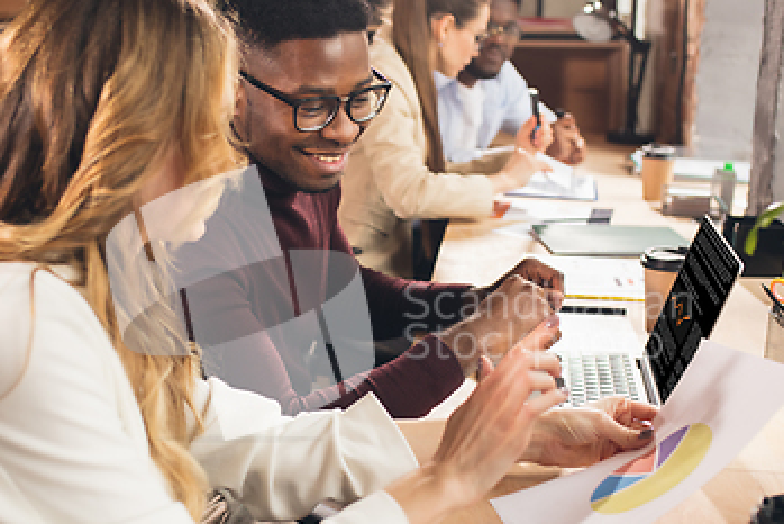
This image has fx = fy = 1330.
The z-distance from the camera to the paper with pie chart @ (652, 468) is 112 centimeters.
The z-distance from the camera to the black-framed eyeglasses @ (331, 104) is 155 centimeters.
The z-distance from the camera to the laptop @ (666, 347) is 137 centimeters.
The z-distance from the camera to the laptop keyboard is 140 centimeters.
